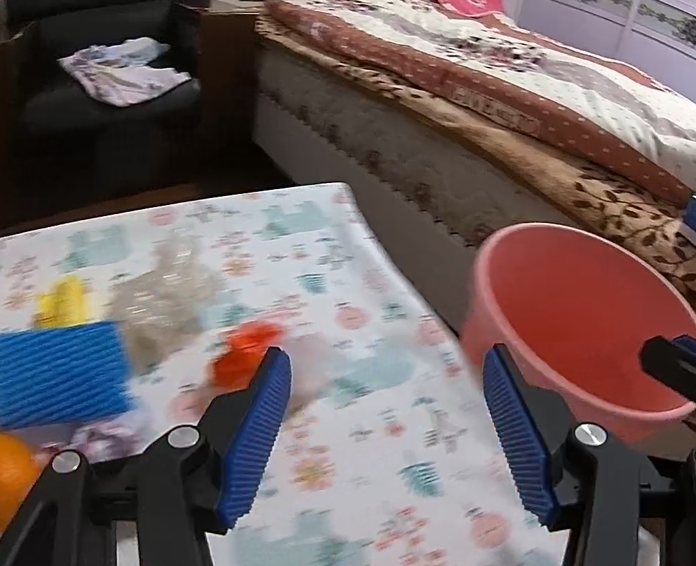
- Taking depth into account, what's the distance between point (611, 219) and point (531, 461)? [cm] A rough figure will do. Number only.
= 55
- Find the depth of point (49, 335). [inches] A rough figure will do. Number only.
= 7
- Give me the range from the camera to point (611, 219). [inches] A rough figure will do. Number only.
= 20
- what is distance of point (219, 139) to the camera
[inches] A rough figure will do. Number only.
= 49
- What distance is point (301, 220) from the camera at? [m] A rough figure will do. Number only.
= 0.37
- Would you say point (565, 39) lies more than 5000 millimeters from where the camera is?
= No.
